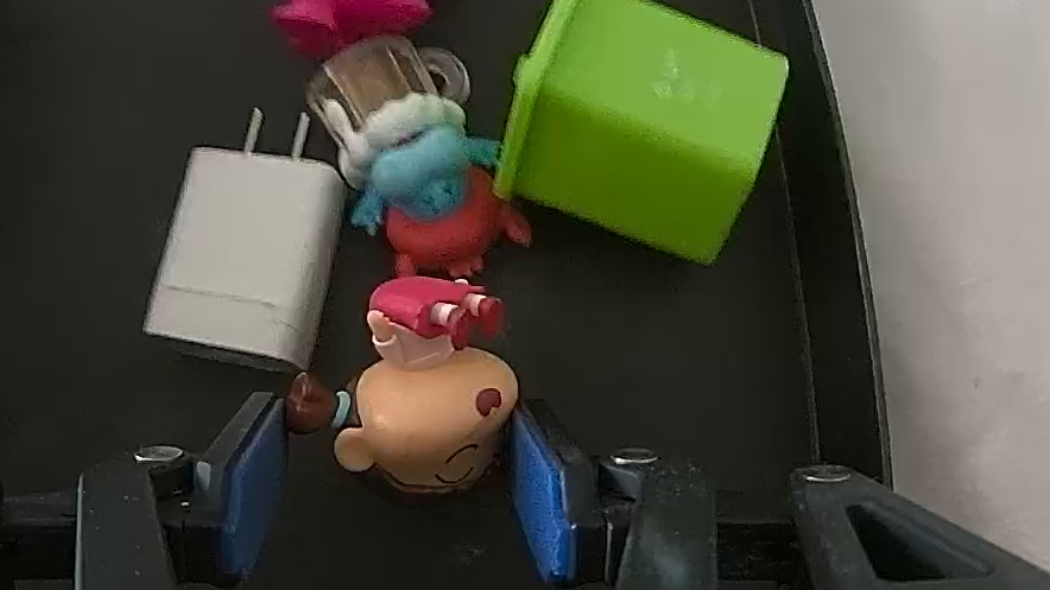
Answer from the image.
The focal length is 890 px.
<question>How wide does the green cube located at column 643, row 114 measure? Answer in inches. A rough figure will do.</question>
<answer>It's about 2 in across.</answer>
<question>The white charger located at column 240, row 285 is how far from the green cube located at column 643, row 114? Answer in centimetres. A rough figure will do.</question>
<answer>Looks like 9 cm.</answer>
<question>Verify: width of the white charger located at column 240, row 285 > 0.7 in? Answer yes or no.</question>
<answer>Yes.</answer>
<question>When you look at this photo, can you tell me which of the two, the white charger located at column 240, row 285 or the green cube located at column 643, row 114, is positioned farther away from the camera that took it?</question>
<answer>The white charger is farther.</answer>
